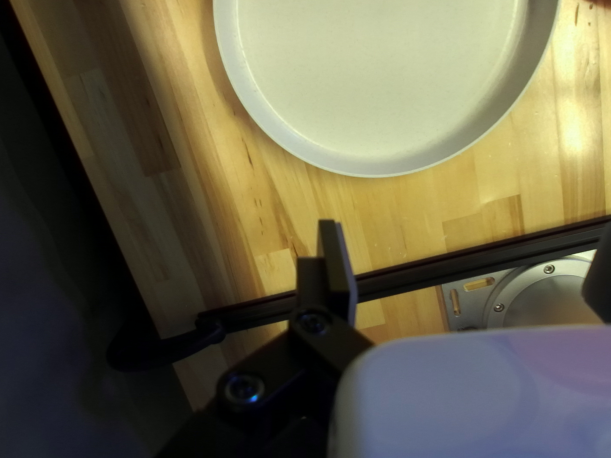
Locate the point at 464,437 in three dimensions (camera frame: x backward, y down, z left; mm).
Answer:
(-63, 29, -22)

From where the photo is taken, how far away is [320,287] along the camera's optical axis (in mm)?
122

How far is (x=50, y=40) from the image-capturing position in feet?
1.162

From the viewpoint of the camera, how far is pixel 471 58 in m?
0.363

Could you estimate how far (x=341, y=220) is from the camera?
1.348 ft

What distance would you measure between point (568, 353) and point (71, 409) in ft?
1.505

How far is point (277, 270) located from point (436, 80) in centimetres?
21.2

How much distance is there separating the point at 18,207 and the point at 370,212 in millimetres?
347

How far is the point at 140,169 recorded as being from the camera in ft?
1.285

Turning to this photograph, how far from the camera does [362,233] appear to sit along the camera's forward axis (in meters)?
0.416

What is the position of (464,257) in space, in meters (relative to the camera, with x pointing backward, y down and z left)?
(-0.420, 0.026, -0.145)

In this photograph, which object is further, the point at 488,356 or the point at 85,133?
the point at 85,133

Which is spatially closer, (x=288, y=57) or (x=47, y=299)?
(x=288, y=57)

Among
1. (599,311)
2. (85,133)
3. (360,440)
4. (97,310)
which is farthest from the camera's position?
(97,310)

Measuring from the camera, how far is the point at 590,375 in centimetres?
7.2

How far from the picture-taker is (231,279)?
0.430m

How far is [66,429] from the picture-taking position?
1.327 ft

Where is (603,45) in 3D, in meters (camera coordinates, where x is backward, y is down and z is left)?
(-0.365, -0.142, -0.229)

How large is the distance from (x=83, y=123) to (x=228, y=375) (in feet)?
1.157

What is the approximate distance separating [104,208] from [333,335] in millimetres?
358

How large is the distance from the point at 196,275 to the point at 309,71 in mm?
210

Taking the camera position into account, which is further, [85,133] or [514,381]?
[85,133]

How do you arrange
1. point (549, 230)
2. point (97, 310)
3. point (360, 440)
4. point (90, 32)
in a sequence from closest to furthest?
point (360, 440) < point (90, 32) < point (549, 230) < point (97, 310)
